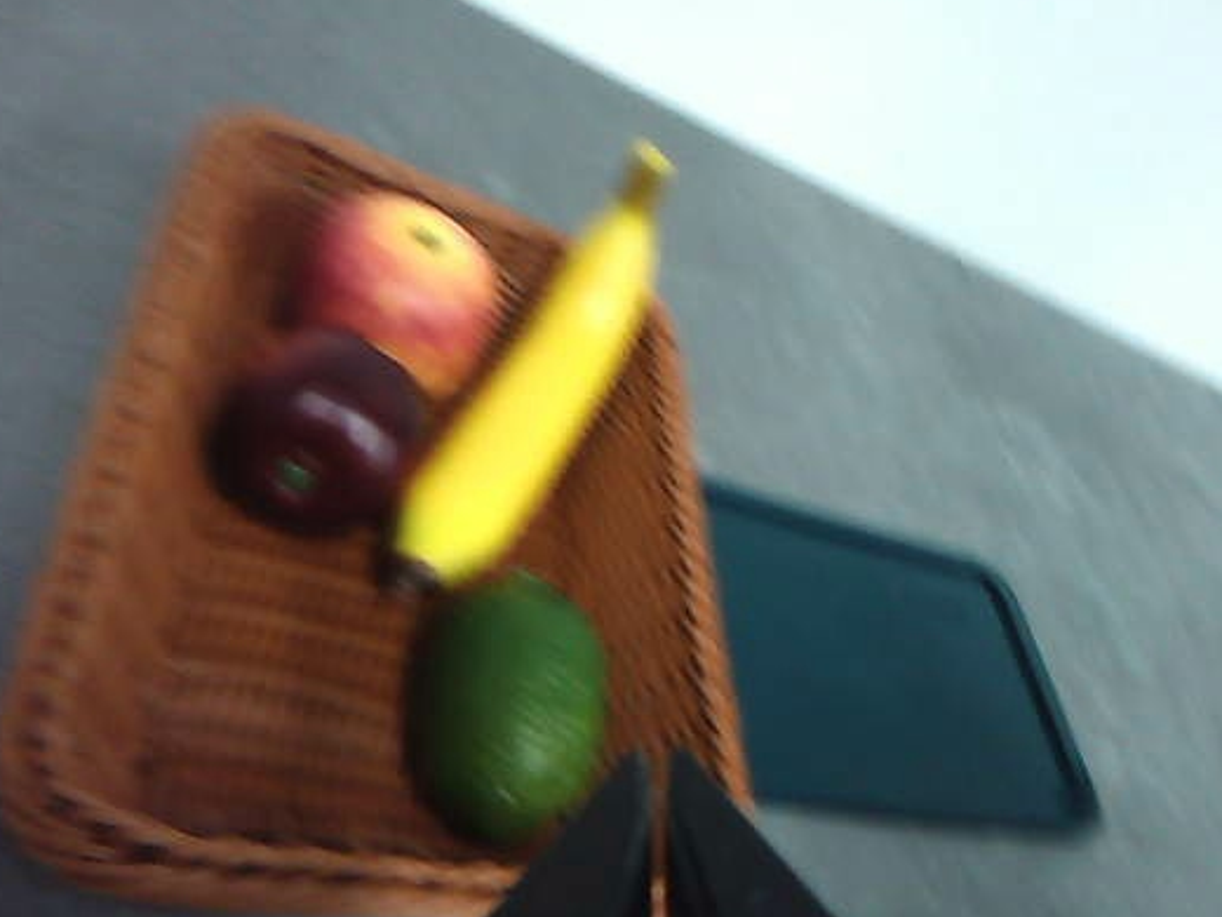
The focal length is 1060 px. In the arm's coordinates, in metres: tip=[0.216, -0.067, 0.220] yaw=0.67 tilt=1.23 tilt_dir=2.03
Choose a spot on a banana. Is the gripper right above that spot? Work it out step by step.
Banana: at (529, 384)
Spot straight below the gripper: below the image
Error right in the image ≈ 0.019 m
Error up in the image ≈ 0.248 m
Image right, in the arm's axes = (cos(yaw), sin(yaw)) = (cos(0.67), sin(0.67)) = (0.784, 0.621)
Image up, in the arm's axes = (-sin(yaw), cos(yaw)) = (-0.621, 0.784)
Move = error right × image right + error up × image up = 0.019 × (0.784, 0.621) + 0.248 × (-0.621, 0.784) = (-0.139, 0.206) m
Target = tip + move = (0.216, -0.067) + (-0.139, 0.206) = (0.077, 0.139) m
Distance to move = √((-0.139)² + 0.206²) = 0.249 m
Lined up (within 0.02 m)? 0.249 ≥ 0.02, so no
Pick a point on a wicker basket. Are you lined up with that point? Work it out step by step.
Wicker basket: at (151, 671)
Spot straight below the gripper: below the image
Error right in the image ≈ -0.059 m
Error up in the image ≈ 0.118 m
Image right, in the arm's axes = (cos(yaw), sin(yaw)) = (cos(0.67), sin(0.67)) = (0.784, 0.621)
Image up, in the arm's axes = (-sin(yaw), cos(yaw)) = (-0.621, 0.784)
Move = error right × image right + error up × image up = -0.059 × (0.784, 0.621) + 0.118 × (-0.621, 0.784) = (-0.120, 0.056) m
Target = tip + move = (0.216, -0.067) + (-0.120, 0.056) = (0.096, -0.011) m
Distance to move = √((-0.120)² + 0.056²) = 0.132 m
Lined up (within 0.02 m)? 0.132 ≥ 0.02, so no
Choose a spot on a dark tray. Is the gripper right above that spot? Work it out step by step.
Dark tray: at (889, 694)
Spot straight below the gripper: below the image
Error right in the image ≈ 0.231 m
Error up in the image ≈ 0.233 m
Image right, in the arm's axes = (cos(yaw), sin(yaw)) = (cos(0.67), sin(0.67)) = (0.784, 0.621)
Image up, in the arm's axes = (-sin(yaw), cos(yaw)) = (-0.621, 0.784)
Move = error right × image right + error up × image up = 0.231 × (0.784, 0.621) + 0.233 × (-0.621, 0.784) = (0.036, 0.326) m
Target = tip + move = (0.216, -0.067) + (0.036, 0.326) = (0.252, 0.259) m
Distance to move = √(0.036² + 0.326²) = 0.328 m
Lined up (within 0.02 m)? 0.328 ≥ 0.02, so no
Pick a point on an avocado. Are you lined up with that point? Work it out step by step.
Avocado: at (506, 706)
Spot straight below the gripper: below the image
Error right in the image ≈ 0.030 m
Error up in the image ≈ 0.113 m
Image right, in the arm's axes = (cos(yaw), sin(yaw)) = (cos(0.67), sin(0.67)) = (0.784, 0.621)
Image up, in the arm's axes = (-sin(yaw), cos(yaw)) = (-0.621, 0.784)
Move = error right × image right + error up × image up = 0.030 × (0.784, 0.621) + 0.113 × (-0.621, 0.784) = (-0.047, 0.107) m
Target = tip + move = (0.216, -0.067) + (-0.047, 0.107) = (0.169, 0.040) m
Distance to move = √((-0.047)² + 0.107²) = 0.117 m
Lined up (within 0.02 m)? 0.117 ≥ 0.02, so no
